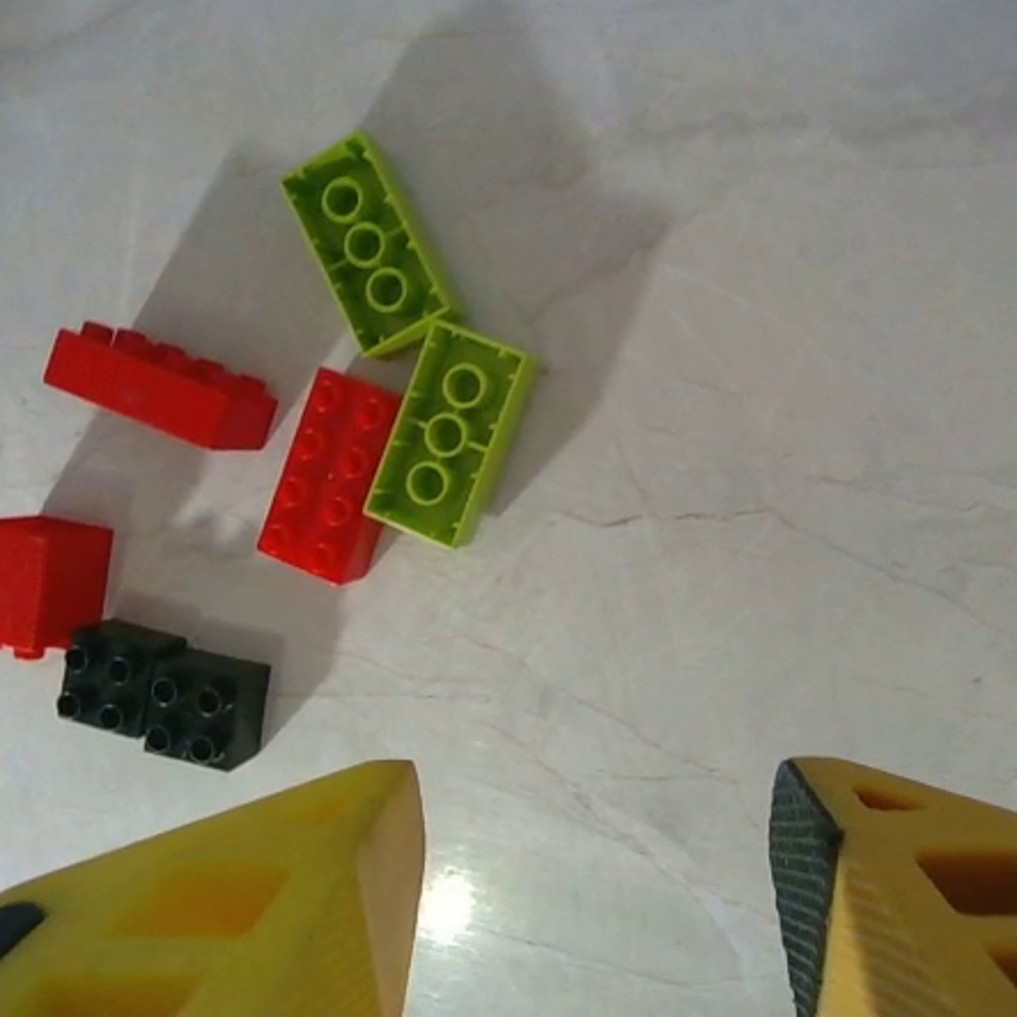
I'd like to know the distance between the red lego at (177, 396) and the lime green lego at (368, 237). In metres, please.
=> 0.077m
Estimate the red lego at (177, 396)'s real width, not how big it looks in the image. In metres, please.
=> 0.026m
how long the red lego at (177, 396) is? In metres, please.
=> 0.071m
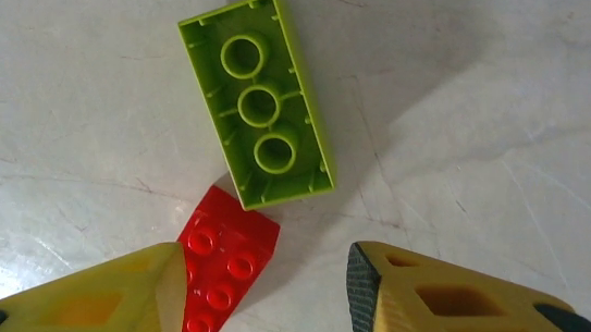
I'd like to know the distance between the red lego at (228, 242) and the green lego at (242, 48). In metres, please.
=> 0.066m
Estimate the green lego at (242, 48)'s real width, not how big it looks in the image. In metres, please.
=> 0.032m
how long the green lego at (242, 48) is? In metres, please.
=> 0.063m
